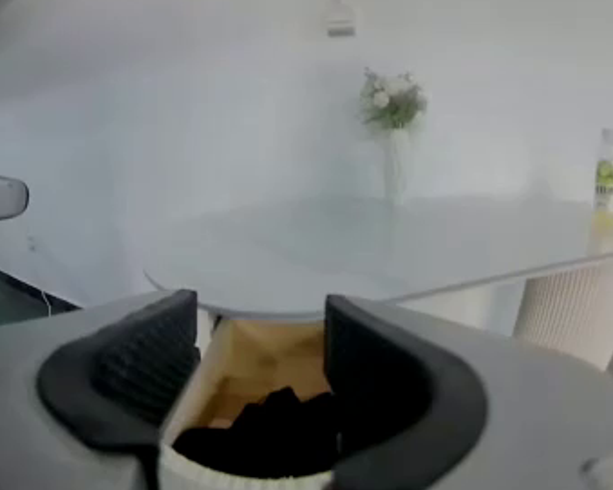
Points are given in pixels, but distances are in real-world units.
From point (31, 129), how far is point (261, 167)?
1386 millimetres

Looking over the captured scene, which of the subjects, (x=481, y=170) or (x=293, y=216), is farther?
(x=481, y=170)

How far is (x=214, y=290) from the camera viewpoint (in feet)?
1.152

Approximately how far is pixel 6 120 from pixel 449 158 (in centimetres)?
234.7

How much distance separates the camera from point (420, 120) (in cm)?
76.0

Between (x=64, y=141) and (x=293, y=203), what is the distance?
3.875ft

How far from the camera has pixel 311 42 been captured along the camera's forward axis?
710 millimetres

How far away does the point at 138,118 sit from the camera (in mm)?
863

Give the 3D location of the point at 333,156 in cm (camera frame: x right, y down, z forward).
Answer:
(9.1, -27.3, 83.4)

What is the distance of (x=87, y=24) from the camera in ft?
2.391

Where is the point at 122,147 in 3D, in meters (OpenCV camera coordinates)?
(-0.758, -0.366, 0.915)

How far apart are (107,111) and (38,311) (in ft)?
4.296

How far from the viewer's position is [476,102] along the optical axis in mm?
722

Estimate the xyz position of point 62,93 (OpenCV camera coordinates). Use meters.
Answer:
(-1.186, -0.665, 0.863)

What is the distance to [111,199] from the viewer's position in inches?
39.62

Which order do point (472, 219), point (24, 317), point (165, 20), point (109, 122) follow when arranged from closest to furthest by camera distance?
point (472, 219) → point (165, 20) → point (109, 122) → point (24, 317)

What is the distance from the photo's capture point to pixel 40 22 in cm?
72.9

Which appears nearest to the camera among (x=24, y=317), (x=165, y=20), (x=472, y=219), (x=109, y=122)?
(x=472, y=219)

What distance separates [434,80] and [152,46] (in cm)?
103.9

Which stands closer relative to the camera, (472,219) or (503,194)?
(472,219)

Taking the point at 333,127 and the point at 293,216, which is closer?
the point at 293,216

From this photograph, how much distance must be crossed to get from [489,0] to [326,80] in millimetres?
628

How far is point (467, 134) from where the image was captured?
761 millimetres
